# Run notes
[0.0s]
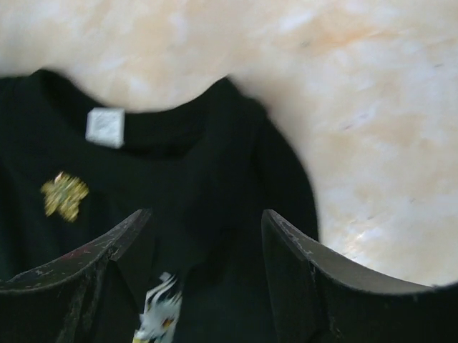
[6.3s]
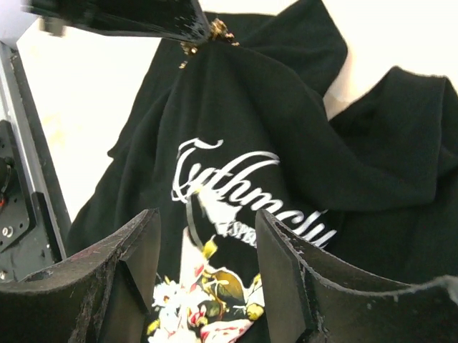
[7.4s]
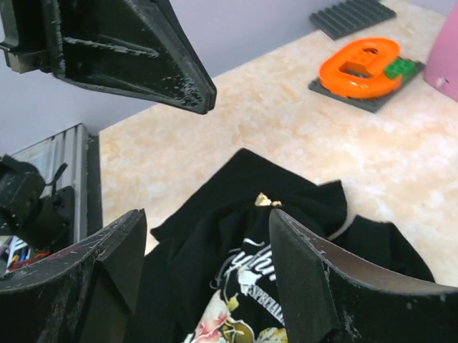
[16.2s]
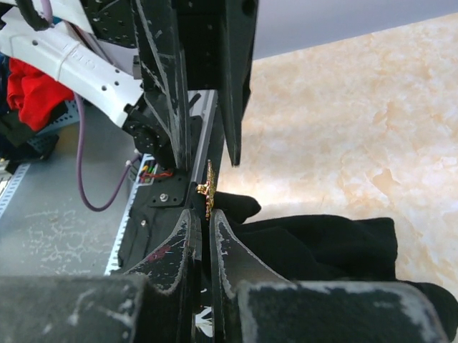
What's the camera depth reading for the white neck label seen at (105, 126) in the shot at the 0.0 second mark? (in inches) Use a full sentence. From where the picture was taken, the white neck label seen at (105, 126) in the shot at the 0.0 second mark is about 9.3 inches away.
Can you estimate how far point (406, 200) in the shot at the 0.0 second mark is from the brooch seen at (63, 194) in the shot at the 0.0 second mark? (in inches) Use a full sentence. Taking depth into account, the brooch seen at (63, 194) in the shot at the 0.0 second mark and point (406, 200) in the shot at the 0.0 second mark are 10.5 inches apart.
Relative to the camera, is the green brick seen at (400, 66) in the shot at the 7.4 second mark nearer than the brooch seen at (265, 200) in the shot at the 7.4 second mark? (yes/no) no
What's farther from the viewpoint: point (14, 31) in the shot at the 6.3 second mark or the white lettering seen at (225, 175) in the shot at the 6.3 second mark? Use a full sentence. In terms of distance to the camera, between point (14, 31) in the shot at the 6.3 second mark and the white lettering seen at (225, 175) in the shot at the 6.3 second mark the larger belongs to point (14, 31) in the shot at the 6.3 second mark.
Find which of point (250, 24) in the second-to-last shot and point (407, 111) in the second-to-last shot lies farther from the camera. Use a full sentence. As for point (250, 24) in the second-to-last shot and point (407, 111) in the second-to-last shot, the farther away is point (250, 24) in the second-to-last shot.
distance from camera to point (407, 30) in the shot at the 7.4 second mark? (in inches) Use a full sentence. Looking through the camera, point (407, 30) in the shot at the 7.4 second mark is about 23.3 inches away.
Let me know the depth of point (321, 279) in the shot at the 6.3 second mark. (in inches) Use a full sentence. Point (321, 279) in the shot at the 6.3 second mark sits 2.8 inches from the camera.
